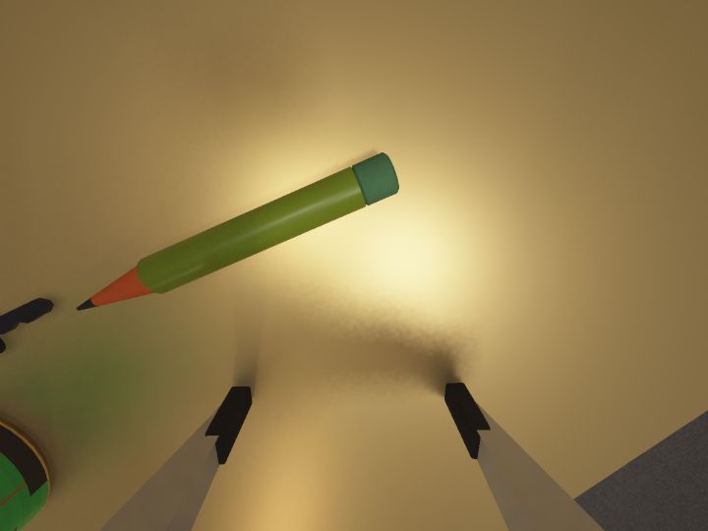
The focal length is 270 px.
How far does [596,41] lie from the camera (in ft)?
0.316

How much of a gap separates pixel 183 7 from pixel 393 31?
0.071m

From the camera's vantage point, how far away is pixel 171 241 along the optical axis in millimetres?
109

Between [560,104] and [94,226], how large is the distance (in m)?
0.185

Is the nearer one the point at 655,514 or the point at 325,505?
the point at 325,505

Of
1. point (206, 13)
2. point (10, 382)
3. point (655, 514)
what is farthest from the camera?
point (655, 514)

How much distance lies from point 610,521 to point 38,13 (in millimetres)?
2384

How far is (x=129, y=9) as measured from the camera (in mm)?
90

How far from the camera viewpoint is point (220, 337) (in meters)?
0.119

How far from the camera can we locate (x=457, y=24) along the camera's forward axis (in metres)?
0.094

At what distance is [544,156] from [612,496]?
2.108m

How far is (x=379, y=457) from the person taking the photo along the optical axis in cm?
13.8

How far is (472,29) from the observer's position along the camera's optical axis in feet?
0.310

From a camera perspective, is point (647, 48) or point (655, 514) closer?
point (647, 48)

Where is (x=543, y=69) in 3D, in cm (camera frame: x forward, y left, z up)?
(9.8, -6.9, 7.1)

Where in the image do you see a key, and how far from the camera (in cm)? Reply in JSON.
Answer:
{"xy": [23, 316], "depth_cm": 11.2}

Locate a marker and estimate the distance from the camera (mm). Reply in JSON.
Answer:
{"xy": [255, 231], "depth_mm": 94}

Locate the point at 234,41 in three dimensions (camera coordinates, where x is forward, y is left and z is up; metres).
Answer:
(0.093, 0.041, 0.077)

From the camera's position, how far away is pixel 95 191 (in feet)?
0.339
